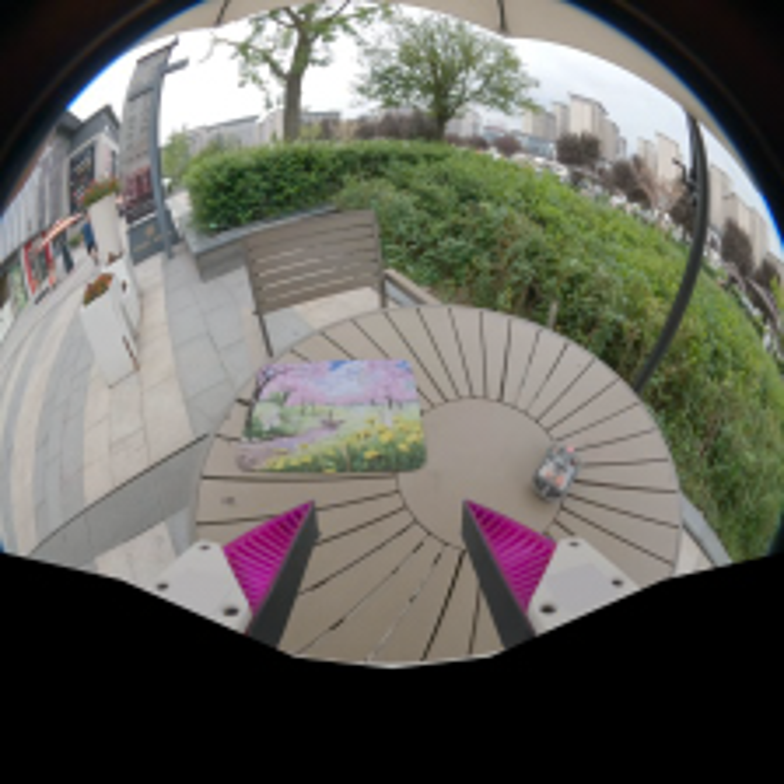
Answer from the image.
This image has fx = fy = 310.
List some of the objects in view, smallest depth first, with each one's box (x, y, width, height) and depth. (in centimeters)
- small transparent jar: [532, 444, 49, 56], 37.8 cm
- colorful floral placemat: [238, 360, 189, 112], 46.1 cm
- brown slatted chair: [242, 210, 146, 147], 98.0 cm

